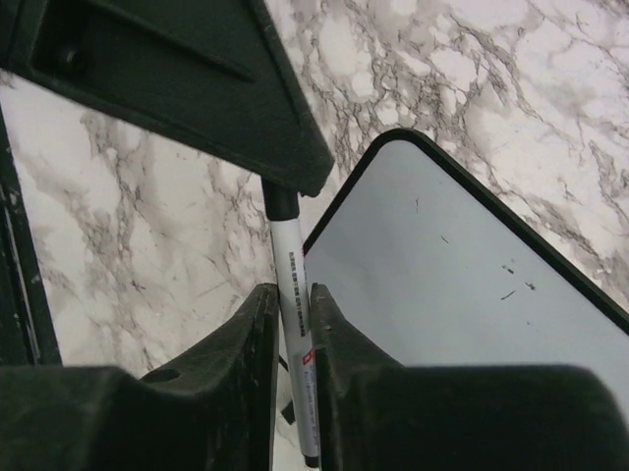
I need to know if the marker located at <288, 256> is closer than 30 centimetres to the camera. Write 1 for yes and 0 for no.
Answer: 1
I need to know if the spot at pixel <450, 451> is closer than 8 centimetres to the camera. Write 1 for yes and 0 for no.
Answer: 1
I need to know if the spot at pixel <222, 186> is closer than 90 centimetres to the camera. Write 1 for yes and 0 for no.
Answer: 1
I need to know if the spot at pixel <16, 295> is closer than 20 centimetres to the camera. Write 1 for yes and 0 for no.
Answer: 0
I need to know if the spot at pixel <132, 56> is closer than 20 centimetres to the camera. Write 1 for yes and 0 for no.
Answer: 1
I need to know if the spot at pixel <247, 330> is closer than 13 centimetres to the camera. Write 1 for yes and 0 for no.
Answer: 1
